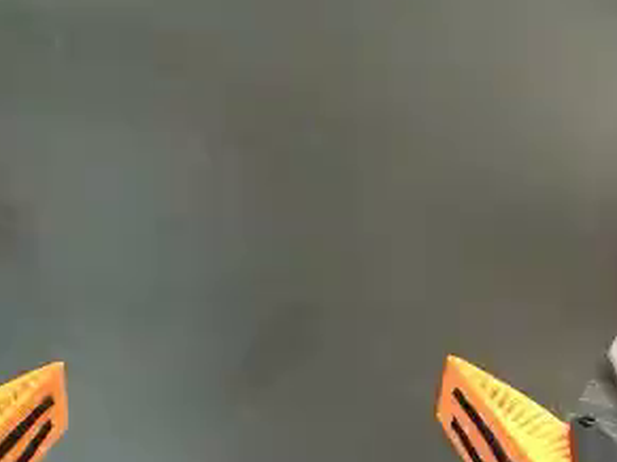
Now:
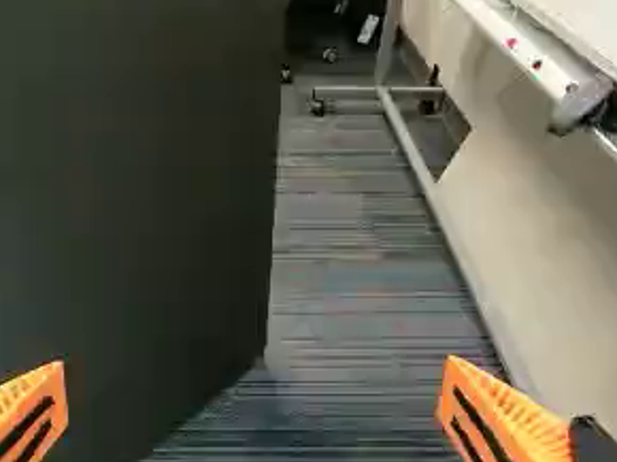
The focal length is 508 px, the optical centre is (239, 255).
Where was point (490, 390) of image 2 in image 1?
on the gripper
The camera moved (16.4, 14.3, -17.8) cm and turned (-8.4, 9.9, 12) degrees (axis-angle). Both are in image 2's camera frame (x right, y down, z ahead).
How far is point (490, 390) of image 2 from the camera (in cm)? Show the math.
Same point in image 1: it moves with the camera, so can't triangulate
Estimated depth ≈ 15.6 cm
